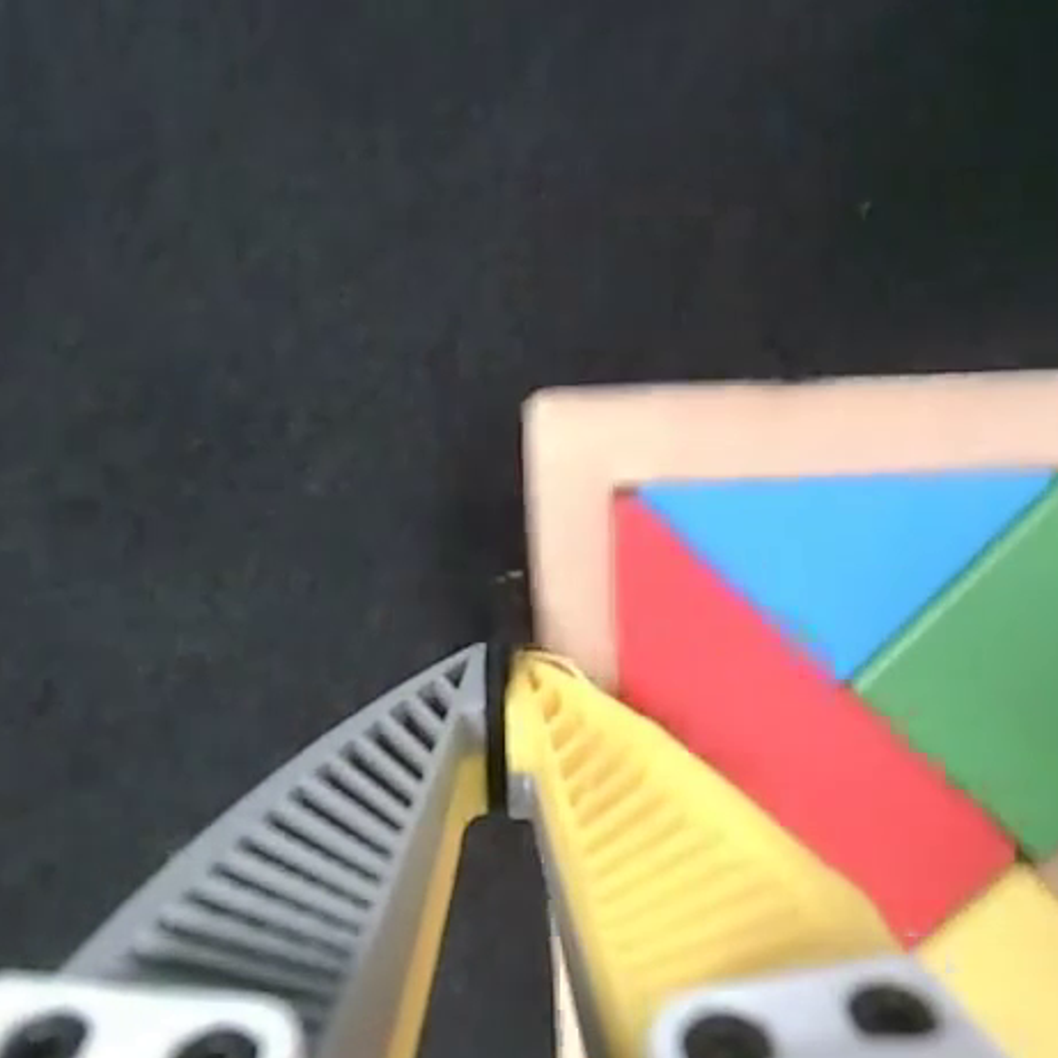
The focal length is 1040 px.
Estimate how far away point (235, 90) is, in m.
0.110
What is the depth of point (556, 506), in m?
0.120
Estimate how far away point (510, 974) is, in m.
0.136
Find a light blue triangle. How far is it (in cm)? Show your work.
Position in the image: (841, 556)
Edges: (845, 476), (852, 673)
Size in pixels = sqrt((852 - 845)^2 + (673 - 476)^2) = 197 px
True size: about 2.4 cm
Distance from the camera = focal length * true size / size in pixels = 1040 * 2.4 / 197 = 12.7 cm
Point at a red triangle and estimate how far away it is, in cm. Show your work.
Position in the image: (708, 668)
Edges: (616, 584), (967, 901)
Size in pixels = sqrt((967 - 616)^2 + (901 - 584)^2) = 473 px
True size: about 5.9 cm
Distance from the camera = focal length * true size / size in pixels = 1040 * 5.9 / 473 = 13.0 cm
